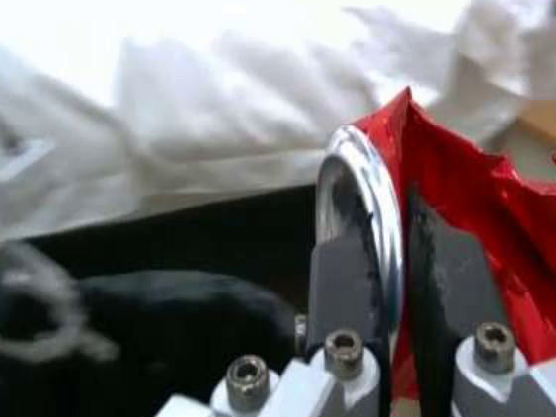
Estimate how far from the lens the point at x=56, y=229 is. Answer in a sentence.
I'd say 59.2 cm.
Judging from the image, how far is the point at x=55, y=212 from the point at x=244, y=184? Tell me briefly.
~22.4 cm
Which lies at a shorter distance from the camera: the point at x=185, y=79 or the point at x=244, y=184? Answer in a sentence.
The point at x=185, y=79 sits closer.
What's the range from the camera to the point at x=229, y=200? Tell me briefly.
Maybe 71.4 cm.
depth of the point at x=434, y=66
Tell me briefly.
63.2 cm from the camera.
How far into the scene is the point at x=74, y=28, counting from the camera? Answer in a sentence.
The point at x=74, y=28 sits about 52.2 cm away.
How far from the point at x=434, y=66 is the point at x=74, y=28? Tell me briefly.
Just about 42.6 cm.
